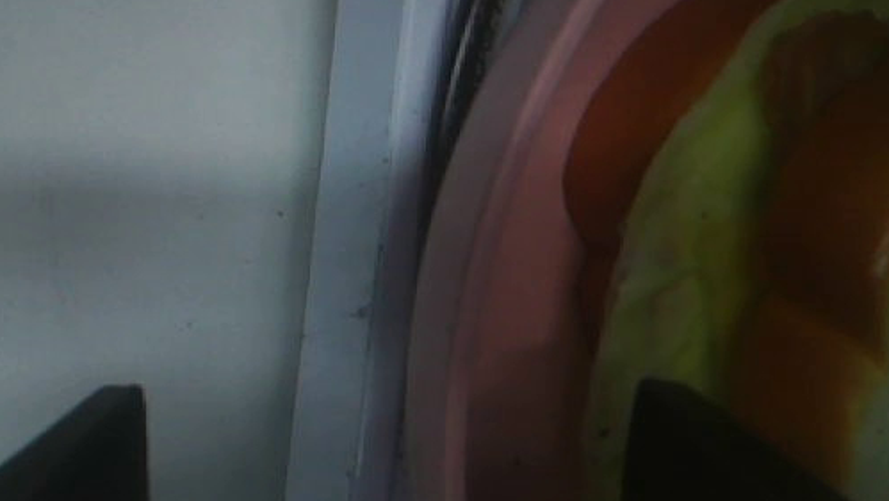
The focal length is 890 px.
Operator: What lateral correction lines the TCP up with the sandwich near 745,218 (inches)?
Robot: Best guess: 2.4 inches to the right.
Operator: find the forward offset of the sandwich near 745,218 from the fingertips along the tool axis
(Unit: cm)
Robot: 3.5 centimetres along the approach axis.
